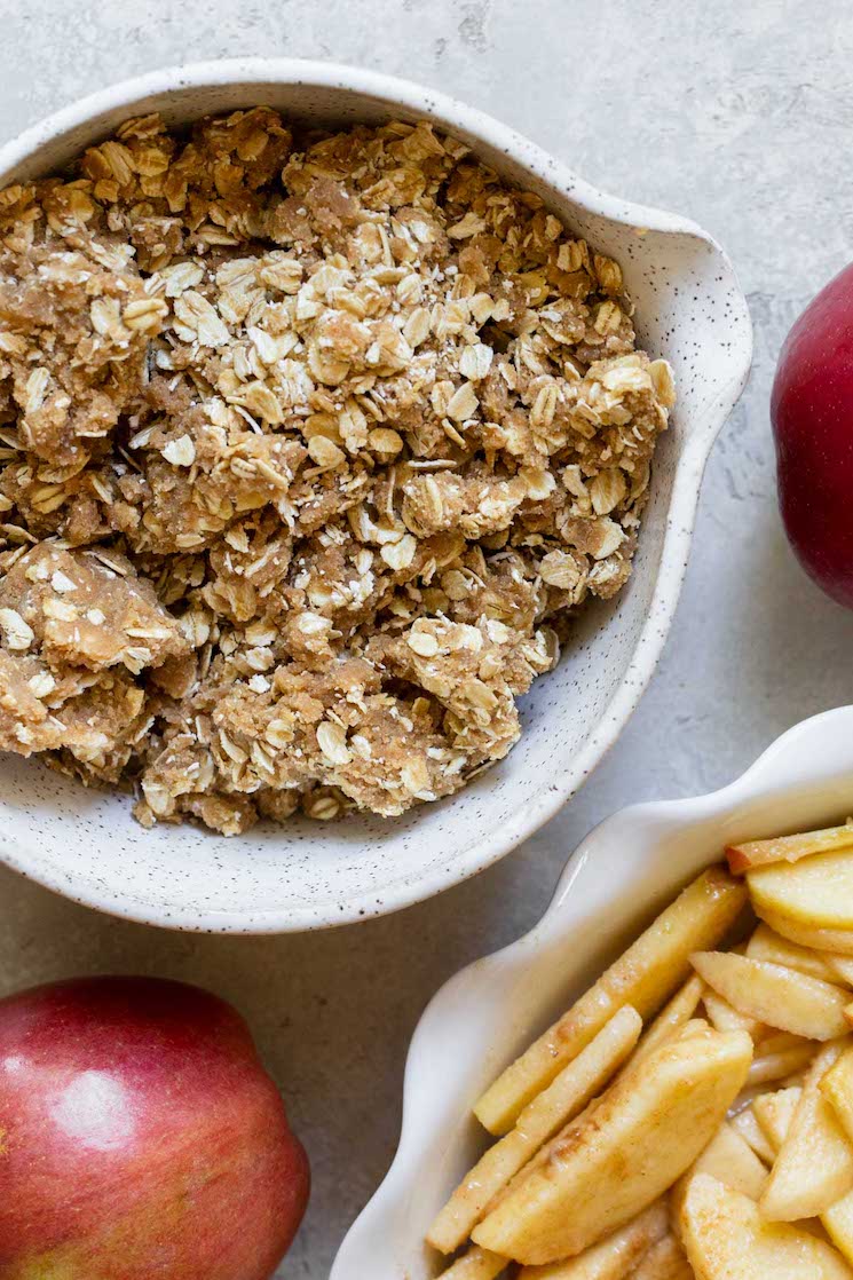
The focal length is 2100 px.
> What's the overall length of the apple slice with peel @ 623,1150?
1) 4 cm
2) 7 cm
2
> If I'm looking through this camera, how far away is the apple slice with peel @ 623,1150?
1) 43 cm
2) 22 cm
1
